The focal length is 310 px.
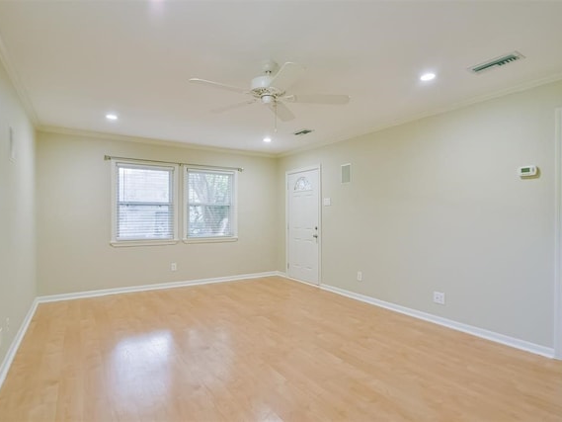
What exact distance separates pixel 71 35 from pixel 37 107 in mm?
2044

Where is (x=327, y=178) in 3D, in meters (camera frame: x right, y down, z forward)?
(0.80, -0.56, 5.47)

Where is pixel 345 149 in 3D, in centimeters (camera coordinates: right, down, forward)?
(103, -99, 514)

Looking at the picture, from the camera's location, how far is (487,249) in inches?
134

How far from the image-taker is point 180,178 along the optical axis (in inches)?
220

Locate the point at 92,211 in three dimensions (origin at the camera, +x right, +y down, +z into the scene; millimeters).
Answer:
(-2940, -1, 4797)

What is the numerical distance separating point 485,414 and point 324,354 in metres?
1.24

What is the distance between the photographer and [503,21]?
7.04 ft

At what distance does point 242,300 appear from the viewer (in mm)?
4658

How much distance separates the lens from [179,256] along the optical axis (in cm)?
554

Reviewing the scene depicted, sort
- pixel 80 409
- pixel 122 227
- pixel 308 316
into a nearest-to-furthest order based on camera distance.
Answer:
pixel 80 409 → pixel 308 316 → pixel 122 227

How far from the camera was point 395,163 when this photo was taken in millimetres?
4357

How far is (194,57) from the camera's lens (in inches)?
100

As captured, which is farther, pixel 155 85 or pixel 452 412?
pixel 155 85

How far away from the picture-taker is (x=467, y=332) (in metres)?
3.52

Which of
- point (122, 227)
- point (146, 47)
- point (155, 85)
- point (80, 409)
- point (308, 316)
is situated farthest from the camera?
point (122, 227)

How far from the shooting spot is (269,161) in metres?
6.66

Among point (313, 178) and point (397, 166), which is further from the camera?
point (313, 178)

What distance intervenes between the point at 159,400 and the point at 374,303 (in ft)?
10.7

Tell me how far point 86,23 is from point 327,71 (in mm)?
1877

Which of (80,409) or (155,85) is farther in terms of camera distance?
(155,85)

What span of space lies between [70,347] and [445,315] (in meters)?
4.04

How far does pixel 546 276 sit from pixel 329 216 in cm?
295
